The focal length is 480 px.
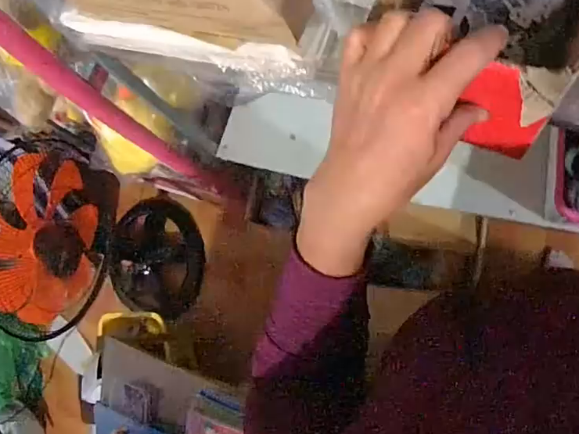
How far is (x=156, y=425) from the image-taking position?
0.902 m

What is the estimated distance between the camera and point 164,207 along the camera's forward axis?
1.639 metres

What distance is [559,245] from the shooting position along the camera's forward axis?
129.3cm

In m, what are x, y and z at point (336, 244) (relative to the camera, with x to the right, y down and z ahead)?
(0.030, 0.017, 0.311)

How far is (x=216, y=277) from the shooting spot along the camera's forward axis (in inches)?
62.46

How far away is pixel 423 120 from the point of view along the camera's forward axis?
0.806 ft

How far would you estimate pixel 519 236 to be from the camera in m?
1.387

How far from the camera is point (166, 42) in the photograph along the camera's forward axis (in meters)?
0.451

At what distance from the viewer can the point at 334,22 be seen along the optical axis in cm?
38.0

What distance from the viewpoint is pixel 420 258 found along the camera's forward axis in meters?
1.058

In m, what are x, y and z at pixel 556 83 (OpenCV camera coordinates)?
(0.145, -0.072, 0.227)
